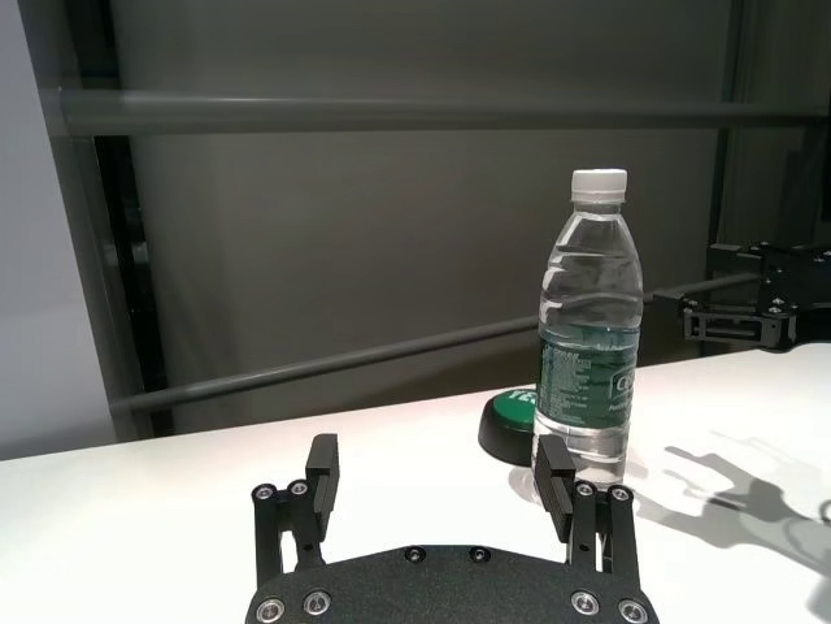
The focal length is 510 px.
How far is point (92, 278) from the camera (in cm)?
50.9
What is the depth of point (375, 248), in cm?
93.1
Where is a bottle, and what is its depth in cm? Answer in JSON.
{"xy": [592, 338], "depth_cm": 30.6}
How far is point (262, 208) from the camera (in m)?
0.833
